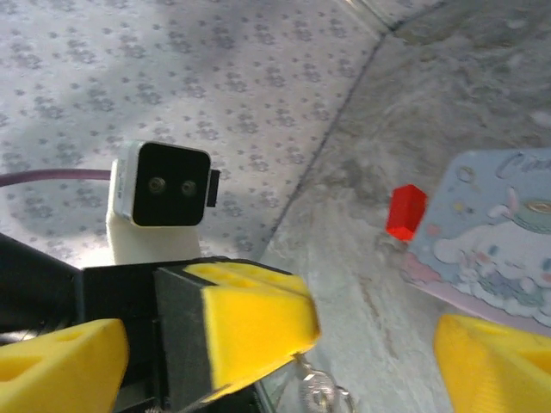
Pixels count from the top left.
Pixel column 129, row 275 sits 150 mm from the camera.
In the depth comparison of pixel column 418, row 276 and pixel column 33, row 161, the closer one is pixel column 418, row 276.
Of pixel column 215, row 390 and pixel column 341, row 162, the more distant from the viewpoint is pixel column 341, row 162.
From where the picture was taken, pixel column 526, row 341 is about 74 mm away.
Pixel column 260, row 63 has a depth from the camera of 684 mm.
